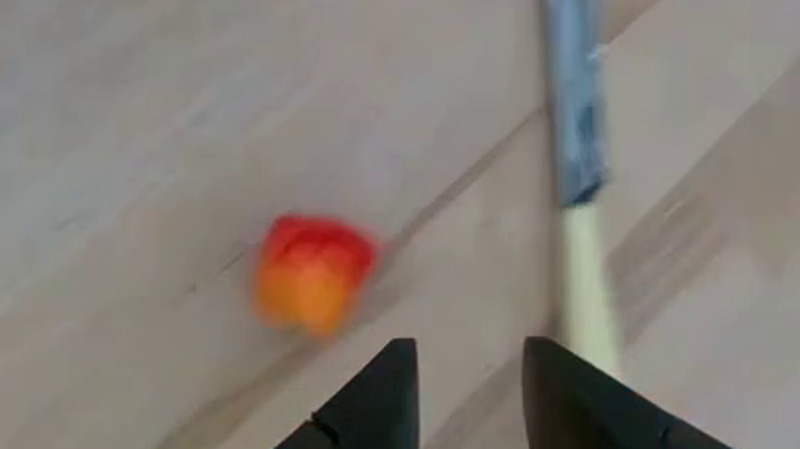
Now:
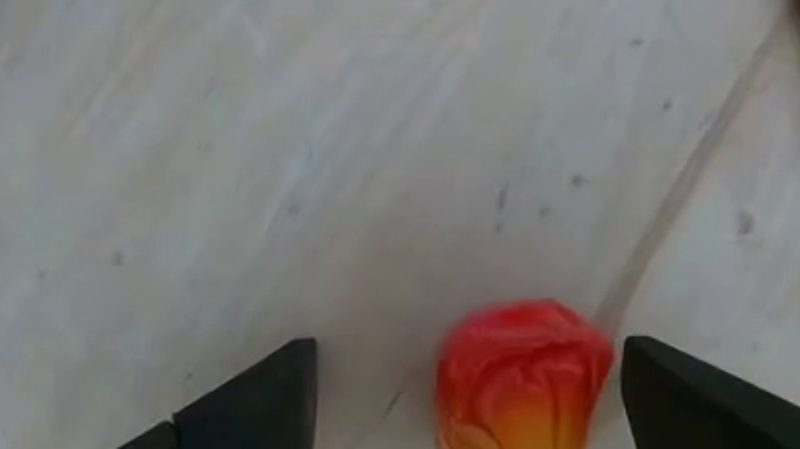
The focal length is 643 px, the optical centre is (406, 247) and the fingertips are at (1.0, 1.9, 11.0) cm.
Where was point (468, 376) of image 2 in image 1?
[282, 244]
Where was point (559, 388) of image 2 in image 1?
[337, 264]
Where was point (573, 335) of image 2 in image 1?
[354, 237]
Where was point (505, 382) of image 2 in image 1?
[302, 253]
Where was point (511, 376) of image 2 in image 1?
[306, 250]
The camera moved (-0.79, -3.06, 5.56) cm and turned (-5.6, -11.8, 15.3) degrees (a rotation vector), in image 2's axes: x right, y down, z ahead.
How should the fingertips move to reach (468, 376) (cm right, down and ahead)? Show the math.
Same point in image 1: (282, 244)
Lens distortion: small
Without the rotation = (282, 244) rotated by (5.6, 11.8, -15.3) degrees = (410, 197)
Shift in y = 197 - 376 = -179 px
Pixels from centre = 197 - 247 = -50 px
Depth = (focal length * move down - pixels from centre * move ahead) / shift = (643 * (-3.06) - (-50) * 5.56) / (-179) = (-1967.58 - (-278)) / (-179) = -1689.58 / (-179) = 9.4 cm
Right of the camera = (x - centre x) * depth / focal length = (468 - 406) * 9.4 / 643 = 0.9 cm
Down from the camera = (y - centre y) * depth / focal length = (376 - 247) * 9.4 / 643 = 1.9 cm
Offset = (right, down, depth) - fingertips = (0.9, 1.9, 9.4) - (1.0, 1.9, 11.0) = (-0.1, 0.0, -1.6) cm
Between the fingers? yes
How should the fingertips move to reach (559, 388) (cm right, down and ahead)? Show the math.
Same point in image 1: (337, 264)
Lens distortion: small
Without the rotation = (337, 264) rotated by (5.6, 11.8, -15.3) degrees = (467, 202)
Shift in y = 202 - 388 = -186 px
Pixels from centre = 202 - 247 = -45 px
Depth = (focal length * move down - pixels from centre * move ahead) / shift = (643 * (-3.06) - (-45) * 5.56) / (-186) = (-1967.58 - (-250.2)) / (-186) = -1717.38 / (-186) = 9.2 cm
Right of the camera = (x - centre x) * depth / focal length = (559 - 406) * 9.2 / 643 = 2.2 cm
Down from the camera = (y - centre y) * depth / focal length = (388 - 247) * 9.2 / 643 = 2.0 cm
Offset = (right, down, depth) - fingertips = (2.2, 2.0, 9.2) - (1.0, 1.9, 11.0) = (1.2, 0.1, -1.8) cm
Between the fingers? yes
